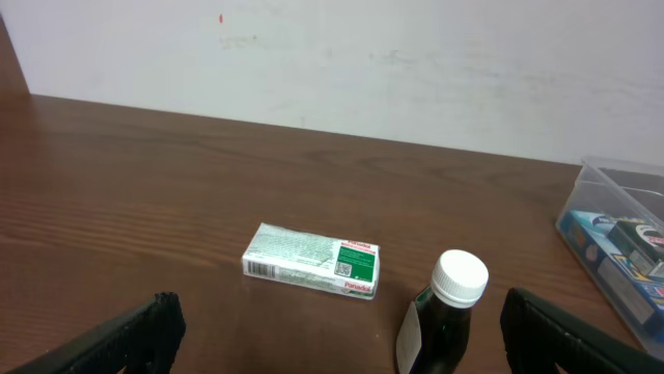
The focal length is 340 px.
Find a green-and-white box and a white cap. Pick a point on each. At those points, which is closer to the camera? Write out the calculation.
Green-and-white box: at (314, 261), depth ≈ 30.4 cm
White cap: at (460, 278), depth ≈ 19.3 cm
Comparison: 19.3 < 30.4
Answer: white cap
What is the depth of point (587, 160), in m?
0.40
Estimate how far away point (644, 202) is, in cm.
41.4
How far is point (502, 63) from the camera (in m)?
0.54
